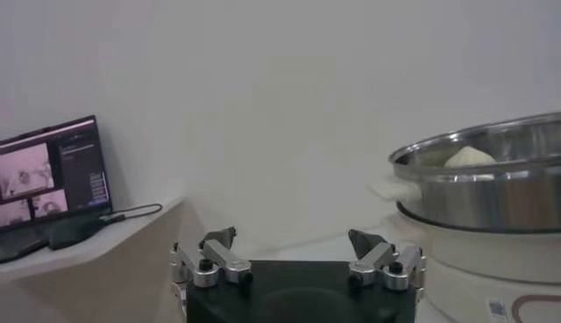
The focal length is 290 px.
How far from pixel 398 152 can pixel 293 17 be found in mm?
422

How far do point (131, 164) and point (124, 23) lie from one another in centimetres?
35.4

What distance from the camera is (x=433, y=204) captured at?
325mm

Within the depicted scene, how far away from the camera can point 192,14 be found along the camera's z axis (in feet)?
2.283

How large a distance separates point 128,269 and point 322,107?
68.1 centimetres

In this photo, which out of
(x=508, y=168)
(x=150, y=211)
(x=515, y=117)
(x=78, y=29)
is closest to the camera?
(x=508, y=168)

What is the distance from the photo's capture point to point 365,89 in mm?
685

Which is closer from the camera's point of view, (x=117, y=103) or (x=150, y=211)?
(x=150, y=211)

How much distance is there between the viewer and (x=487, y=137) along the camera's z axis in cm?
48.3

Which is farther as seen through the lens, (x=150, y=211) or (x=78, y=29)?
(x=78, y=29)

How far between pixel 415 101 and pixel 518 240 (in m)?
0.472

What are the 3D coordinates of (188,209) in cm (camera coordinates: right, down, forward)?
(-24.7, 12.2, 75.8)

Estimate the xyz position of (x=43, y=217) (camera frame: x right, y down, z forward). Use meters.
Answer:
(-0.612, 0.140, 0.731)

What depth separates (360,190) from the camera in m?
0.717

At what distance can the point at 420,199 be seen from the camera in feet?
1.118

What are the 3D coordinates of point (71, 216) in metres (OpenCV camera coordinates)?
(-0.533, 0.135, 0.722)

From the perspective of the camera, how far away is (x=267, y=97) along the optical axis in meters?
0.707

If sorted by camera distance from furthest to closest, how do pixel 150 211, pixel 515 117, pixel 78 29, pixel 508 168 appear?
pixel 78 29, pixel 515 117, pixel 150 211, pixel 508 168

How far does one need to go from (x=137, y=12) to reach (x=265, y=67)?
1.135 feet

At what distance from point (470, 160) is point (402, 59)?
335mm

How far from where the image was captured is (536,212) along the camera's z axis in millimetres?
257

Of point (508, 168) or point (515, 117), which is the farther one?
point (515, 117)

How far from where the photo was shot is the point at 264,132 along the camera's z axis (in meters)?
0.718
